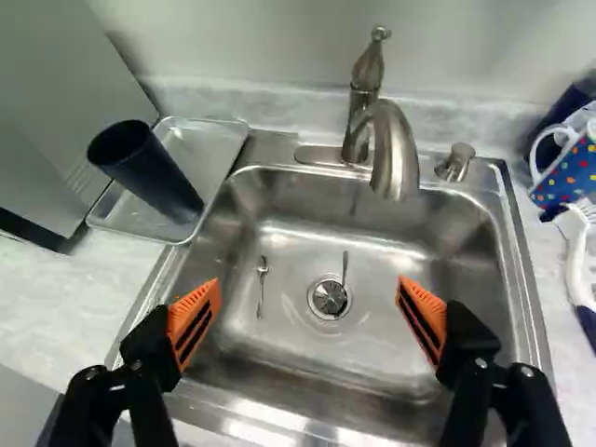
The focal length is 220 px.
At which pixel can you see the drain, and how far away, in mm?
[328, 300], 570 mm

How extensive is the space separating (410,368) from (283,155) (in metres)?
0.541

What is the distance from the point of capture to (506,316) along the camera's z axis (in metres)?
0.335

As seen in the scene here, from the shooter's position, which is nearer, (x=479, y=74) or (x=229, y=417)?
(x=229, y=417)

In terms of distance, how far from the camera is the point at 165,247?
16.25 inches

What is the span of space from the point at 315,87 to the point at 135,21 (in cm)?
37.8

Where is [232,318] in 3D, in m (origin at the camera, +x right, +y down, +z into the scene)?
(-0.179, 0.208, 0.540)

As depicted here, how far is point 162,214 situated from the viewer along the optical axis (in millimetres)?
409

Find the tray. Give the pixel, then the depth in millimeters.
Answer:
(203, 140), 540 millimeters

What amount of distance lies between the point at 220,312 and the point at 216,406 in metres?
0.250

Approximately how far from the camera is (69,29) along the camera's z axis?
0.332 metres

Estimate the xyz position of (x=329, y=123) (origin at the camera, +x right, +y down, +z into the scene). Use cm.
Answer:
(5.2, -24.9, 50.4)

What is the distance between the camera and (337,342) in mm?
519

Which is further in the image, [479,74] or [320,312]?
[320,312]

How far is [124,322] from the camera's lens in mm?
353

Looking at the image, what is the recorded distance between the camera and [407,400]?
0.427 m

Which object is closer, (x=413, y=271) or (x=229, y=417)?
(x=229, y=417)

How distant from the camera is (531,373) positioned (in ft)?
0.317

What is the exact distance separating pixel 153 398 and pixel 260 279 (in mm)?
503
